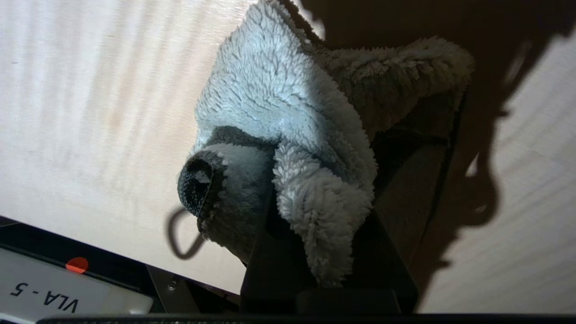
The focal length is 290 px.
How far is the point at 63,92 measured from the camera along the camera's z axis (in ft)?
0.473

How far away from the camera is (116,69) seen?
5.30 inches

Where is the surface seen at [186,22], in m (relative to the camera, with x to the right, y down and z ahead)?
(-0.043, -0.058, 0.119)

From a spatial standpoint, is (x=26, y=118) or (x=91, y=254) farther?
(x=91, y=254)

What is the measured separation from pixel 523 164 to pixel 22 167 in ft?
0.943

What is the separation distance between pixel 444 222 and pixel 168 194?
0.574 ft

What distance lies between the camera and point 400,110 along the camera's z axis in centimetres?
11.5

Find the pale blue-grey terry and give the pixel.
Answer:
(288, 134)

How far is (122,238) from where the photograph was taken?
206 mm

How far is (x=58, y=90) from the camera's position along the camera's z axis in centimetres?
14.4

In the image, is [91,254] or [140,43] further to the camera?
[91,254]

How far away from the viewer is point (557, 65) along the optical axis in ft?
0.404

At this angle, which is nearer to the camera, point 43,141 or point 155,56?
point 155,56

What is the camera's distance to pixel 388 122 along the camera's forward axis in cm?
11.9

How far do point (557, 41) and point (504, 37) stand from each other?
0.071ft

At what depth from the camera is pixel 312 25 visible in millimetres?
121

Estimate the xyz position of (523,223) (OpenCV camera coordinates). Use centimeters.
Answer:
(14.4, 3.8, 17.6)

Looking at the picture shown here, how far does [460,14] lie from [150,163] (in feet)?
0.552
